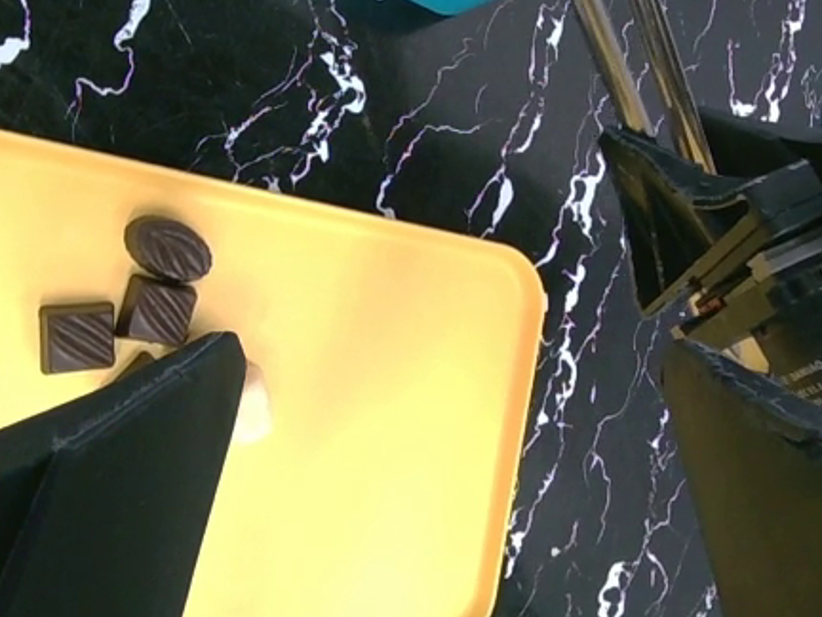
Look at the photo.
> What's the actual width across the dark square at (156, 313)? A rough figure will do.
About 3 cm.
> Give the true size of the ridged brown chocolate at (164, 246) along its longest axis. A rough figure will do.
About 4 cm.
> Could you figure out which of the ridged brown chocolate at (164, 246) and the orange tray at (351, 560) is farther away?
The orange tray.
